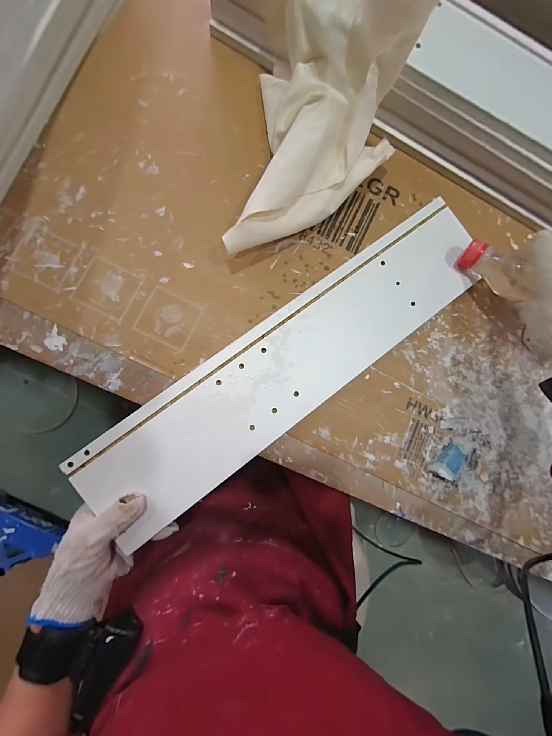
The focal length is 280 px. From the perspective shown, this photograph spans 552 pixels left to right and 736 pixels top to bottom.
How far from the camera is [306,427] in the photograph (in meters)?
0.34

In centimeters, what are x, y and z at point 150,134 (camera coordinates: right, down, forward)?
(-15.5, -28.9, 34.5)

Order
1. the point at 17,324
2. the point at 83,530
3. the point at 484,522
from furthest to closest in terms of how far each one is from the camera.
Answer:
1. the point at 484,522
2. the point at 17,324
3. the point at 83,530

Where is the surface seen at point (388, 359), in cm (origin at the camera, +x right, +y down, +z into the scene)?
(14.3, -1.1, 35.5)

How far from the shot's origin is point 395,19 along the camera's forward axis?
0.878ft

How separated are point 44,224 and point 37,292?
0.266ft

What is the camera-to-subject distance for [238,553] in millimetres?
323

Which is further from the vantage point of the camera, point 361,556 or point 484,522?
point 361,556

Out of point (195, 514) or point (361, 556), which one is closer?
point (195, 514)

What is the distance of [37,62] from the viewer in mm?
303

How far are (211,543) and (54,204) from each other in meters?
0.44

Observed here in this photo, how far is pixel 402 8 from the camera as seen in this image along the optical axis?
260mm

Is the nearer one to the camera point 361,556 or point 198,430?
point 198,430

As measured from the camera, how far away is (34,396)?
1.01 metres

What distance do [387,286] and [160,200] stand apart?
299 millimetres

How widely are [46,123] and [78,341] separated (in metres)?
0.26

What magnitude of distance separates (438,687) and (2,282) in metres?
1.71

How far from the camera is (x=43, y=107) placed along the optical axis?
12.71 inches

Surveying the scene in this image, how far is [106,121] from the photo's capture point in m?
0.34

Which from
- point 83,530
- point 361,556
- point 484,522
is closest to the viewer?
point 83,530

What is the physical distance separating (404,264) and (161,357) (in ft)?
1.06

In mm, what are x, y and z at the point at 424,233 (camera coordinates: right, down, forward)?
(192, -175, 361)

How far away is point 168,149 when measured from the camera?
1.132ft
